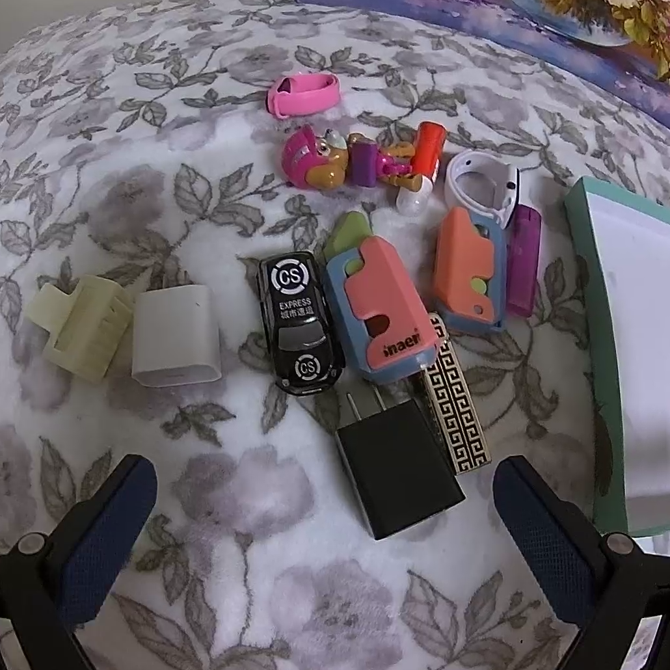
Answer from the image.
Query: To pick up the black toy car, how wide is it across (metres)? Tell me briefly.
Result: The width of the black toy car is 0.031 meters.
Query: Between the white charger block at pixel (174,321) and the floral fleece cloth, what's closest to the camera? Use a full sentence.
Result: Comparing the white charger block at pixel (174,321) with the floral fleece cloth, the nearer to the camera is the white charger block.
Query: Measure how far the black toy car at pixel (308,356) and the white charger block at pixel (174,321) are from each other. Give it in metres. Use a full sentence.
Result: The vector from the black toy car at pixel (308,356) to the white charger block at pixel (174,321) has a length of 0.065 meters.
Query: Work out how long the black toy car is. Give it in metres. Use a full sentence.
Result: Measured end to end, the black toy car is approximately 0.068 meters.
